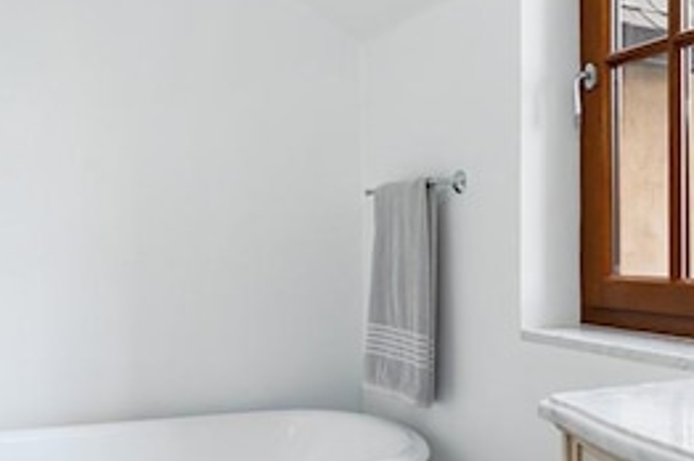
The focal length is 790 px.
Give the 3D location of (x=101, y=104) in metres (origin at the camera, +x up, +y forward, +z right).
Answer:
(0.41, 2.58, -0.78)

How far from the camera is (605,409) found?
1074 millimetres

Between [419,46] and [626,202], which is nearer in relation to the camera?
[626,202]

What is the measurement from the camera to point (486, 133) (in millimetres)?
2191

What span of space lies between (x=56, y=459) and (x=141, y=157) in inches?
37.7

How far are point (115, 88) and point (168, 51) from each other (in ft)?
0.70

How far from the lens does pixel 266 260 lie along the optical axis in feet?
9.07

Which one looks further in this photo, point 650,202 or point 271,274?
point 271,274

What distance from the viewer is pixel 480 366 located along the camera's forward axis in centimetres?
220

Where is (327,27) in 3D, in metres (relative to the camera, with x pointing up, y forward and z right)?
(0.73, 2.85, -0.06)

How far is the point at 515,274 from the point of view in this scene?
2.07 metres

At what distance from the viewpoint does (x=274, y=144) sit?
278cm

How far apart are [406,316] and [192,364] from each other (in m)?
0.76

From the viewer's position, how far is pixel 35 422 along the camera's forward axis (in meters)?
2.50

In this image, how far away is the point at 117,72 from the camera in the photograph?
2604mm

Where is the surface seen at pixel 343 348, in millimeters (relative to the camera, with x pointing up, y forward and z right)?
(-425, 2861, -6)

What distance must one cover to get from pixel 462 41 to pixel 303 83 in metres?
0.72

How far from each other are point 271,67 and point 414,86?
54 cm

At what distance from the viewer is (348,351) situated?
113 inches

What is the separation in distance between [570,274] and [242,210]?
1.16 m

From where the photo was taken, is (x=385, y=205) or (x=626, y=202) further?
(x=385, y=205)
